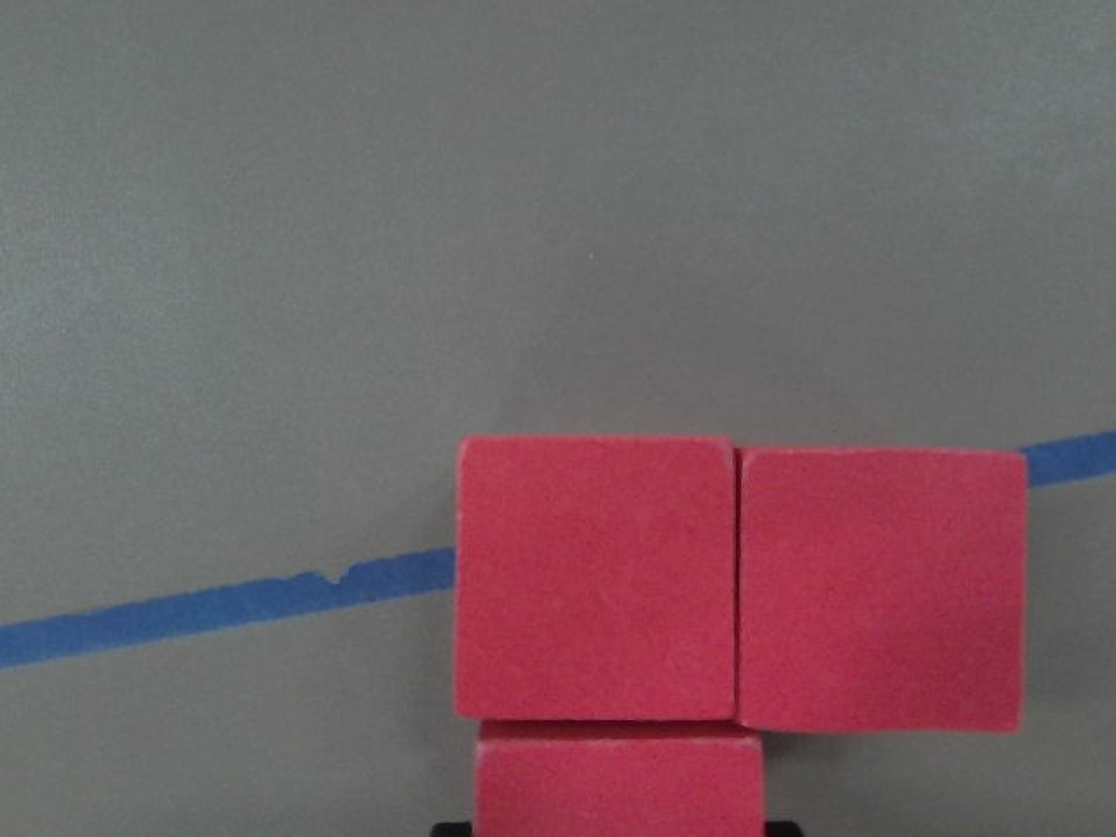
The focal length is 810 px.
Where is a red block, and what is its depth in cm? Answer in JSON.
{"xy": [551, 780], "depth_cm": 14.2}
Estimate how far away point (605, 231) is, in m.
0.195
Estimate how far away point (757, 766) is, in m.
0.143
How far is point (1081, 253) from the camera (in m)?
0.196
